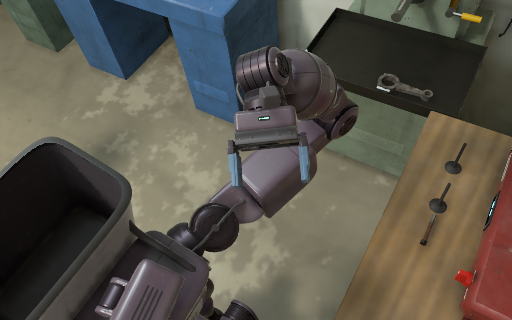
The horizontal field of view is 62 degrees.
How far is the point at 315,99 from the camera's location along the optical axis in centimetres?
74.2

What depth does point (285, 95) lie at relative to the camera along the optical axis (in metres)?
0.730

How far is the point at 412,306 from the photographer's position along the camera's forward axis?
1.090 meters

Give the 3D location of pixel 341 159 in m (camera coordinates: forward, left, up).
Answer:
(2.443, -0.491, 0.003)

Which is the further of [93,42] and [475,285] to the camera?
[93,42]

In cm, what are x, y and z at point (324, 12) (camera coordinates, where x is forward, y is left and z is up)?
(238.7, -38.4, 82.7)

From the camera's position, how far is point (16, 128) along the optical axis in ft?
9.260

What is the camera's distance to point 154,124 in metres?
2.729

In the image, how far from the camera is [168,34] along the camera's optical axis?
3.193m

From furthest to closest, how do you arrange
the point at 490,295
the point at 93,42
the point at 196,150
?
the point at 93,42
the point at 196,150
the point at 490,295

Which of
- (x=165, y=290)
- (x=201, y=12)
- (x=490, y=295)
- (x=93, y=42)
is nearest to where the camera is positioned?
(x=165, y=290)

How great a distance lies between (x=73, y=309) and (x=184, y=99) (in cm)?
217.3

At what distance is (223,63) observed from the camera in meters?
2.242

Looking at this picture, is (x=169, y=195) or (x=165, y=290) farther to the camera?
(x=169, y=195)

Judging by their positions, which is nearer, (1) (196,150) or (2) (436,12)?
(2) (436,12)

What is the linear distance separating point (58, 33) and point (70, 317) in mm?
2915

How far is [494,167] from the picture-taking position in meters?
1.298

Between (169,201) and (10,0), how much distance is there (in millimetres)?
1922

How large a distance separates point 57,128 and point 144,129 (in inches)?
23.41

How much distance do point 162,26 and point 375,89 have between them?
1.972 m

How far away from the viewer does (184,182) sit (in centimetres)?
245.4

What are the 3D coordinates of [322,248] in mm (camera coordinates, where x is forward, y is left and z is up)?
(2149, -336, -447)

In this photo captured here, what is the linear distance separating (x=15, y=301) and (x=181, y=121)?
1940 millimetres
